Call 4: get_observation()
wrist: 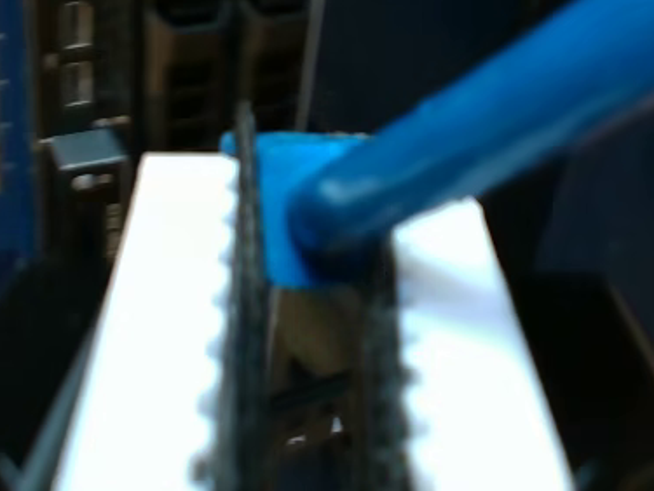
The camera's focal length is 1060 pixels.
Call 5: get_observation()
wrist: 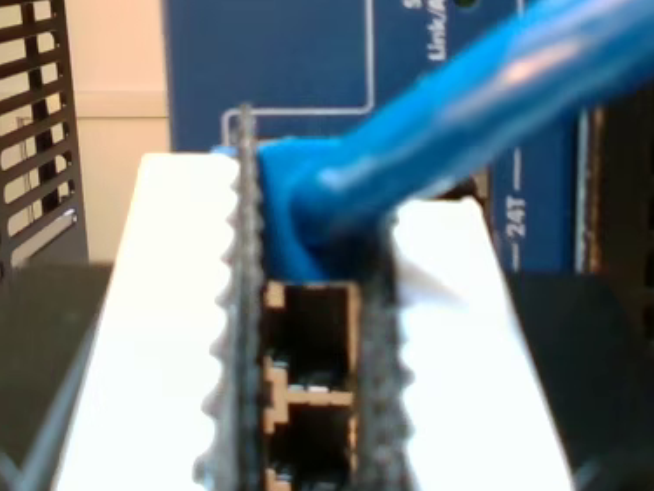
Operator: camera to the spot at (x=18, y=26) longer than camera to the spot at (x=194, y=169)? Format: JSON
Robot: {"result": true}
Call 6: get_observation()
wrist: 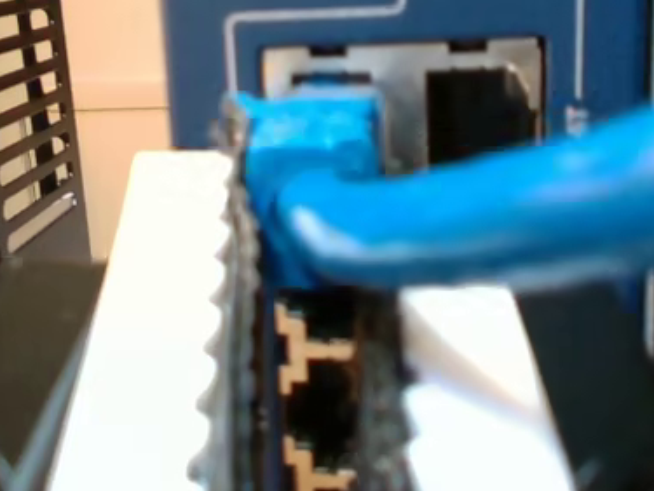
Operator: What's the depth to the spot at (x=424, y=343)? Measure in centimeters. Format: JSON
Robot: {"result_cm": 8.2}
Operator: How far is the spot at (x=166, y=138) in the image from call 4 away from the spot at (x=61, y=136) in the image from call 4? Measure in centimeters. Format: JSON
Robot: {"result_cm": 3.3}
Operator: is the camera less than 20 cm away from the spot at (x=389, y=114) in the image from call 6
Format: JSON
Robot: {"result": true}
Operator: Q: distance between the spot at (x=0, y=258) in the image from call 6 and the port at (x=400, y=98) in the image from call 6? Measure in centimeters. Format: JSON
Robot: {"result_cm": 36.1}
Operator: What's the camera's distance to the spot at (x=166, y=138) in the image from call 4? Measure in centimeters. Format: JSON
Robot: {"result_cm": 33.9}
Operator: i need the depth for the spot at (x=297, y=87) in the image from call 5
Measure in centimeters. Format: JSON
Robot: {"result_cm": 11.5}
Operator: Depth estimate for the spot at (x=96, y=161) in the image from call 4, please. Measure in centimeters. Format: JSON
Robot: {"result_cm": 32.0}
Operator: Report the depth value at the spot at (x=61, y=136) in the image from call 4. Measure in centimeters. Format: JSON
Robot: {"result_cm": 32.2}
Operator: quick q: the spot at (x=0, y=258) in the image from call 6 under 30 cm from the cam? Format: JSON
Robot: {"result": false}
